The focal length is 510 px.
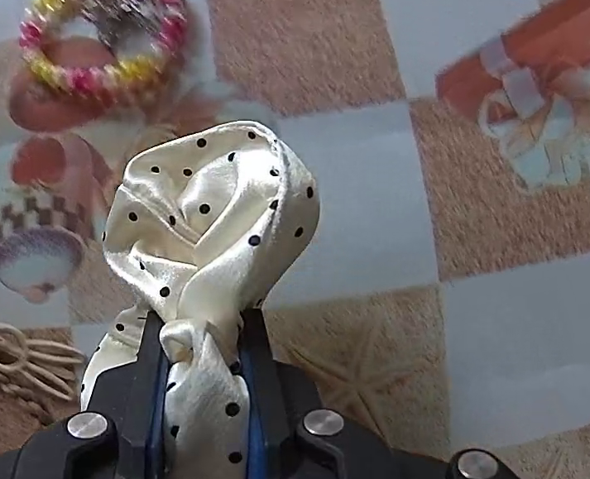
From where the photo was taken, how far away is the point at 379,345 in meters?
0.168

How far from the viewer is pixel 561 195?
0.550ft

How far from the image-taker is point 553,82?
0.171 metres

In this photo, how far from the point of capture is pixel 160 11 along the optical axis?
7.12 inches

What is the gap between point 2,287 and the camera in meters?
0.180

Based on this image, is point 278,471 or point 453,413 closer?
point 278,471

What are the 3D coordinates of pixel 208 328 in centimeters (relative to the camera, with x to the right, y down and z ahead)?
(-1.5, 1.6, 9.0)

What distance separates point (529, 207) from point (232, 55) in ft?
0.401

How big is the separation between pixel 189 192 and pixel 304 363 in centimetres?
8.3

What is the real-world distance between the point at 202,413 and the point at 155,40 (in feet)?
0.497

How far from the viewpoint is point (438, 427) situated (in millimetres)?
164

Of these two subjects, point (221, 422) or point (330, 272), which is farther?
point (330, 272)

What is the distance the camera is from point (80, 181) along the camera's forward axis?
7.13 inches

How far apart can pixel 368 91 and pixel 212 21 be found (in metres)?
0.067

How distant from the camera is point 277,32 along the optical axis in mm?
181

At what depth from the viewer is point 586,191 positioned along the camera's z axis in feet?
0.548

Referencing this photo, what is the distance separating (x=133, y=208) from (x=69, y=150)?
0.285ft

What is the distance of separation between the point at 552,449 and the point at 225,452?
0.137 m

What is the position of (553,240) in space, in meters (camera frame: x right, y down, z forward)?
(0.093, 0.002, 0.167)

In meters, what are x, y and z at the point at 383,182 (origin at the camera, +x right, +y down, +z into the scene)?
(0.031, -0.019, 0.173)
